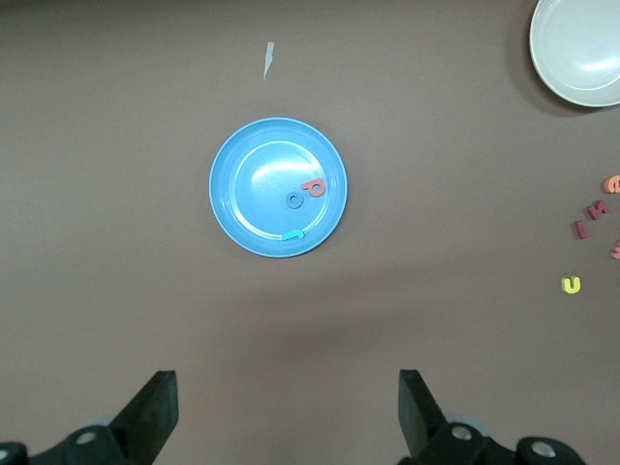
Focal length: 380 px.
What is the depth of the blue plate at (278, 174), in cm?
54.0
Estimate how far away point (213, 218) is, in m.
0.565
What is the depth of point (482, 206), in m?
0.557
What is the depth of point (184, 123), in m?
0.553
